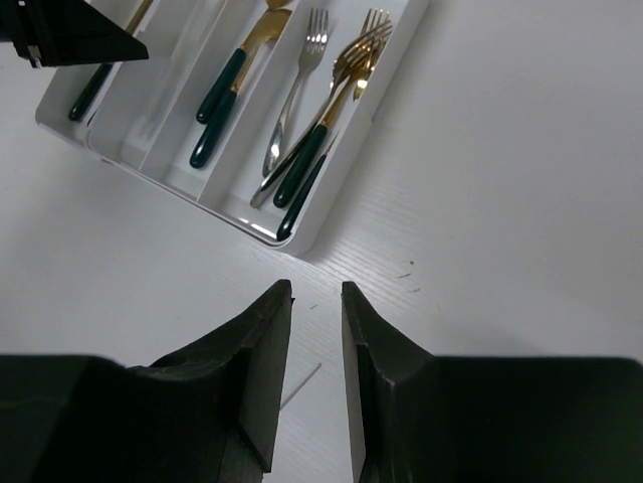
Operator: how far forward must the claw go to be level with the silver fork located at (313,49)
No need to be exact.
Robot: 29 cm
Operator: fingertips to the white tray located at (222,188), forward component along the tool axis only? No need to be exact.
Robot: 19 cm
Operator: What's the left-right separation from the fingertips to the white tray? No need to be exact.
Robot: left by 10 cm
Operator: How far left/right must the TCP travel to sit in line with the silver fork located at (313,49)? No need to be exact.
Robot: left by 1 cm
